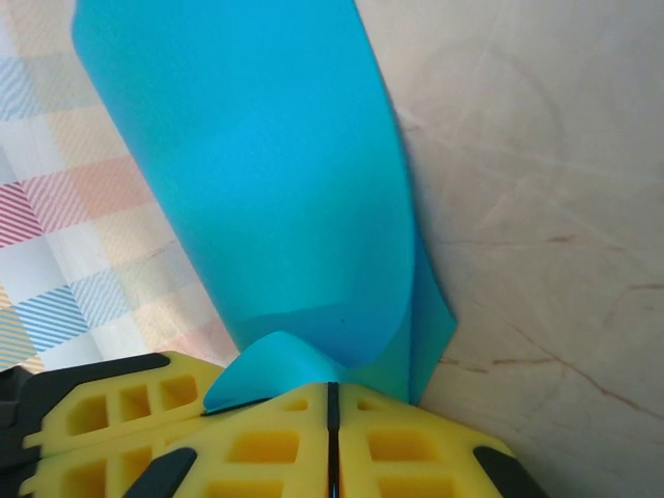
Between the small curl seen at (x=269, y=365) and point (x=33, y=300), the lens is nearest to the small curl seen at (x=269, y=365).
Point (x=589, y=309) is at a depth of 5 centimeters.
Relative to the camera, point (x=418, y=244) sits at a depth of 6 centimeters.
Of point (x=102, y=91) and point (x=307, y=451), the one with the larger depth is point (x=102, y=91).
Checking point (x=188, y=180) against point (x=369, y=331), the one with less depth is point (x=369, y=331).
The distance separating point (x=418, y=244) and the small curl seen at (x=269, y=365) is roughly 7 centimeters.
The vector from point (x=307, y=451) to point (x=188, y=180) has a length of 9 centimeters.
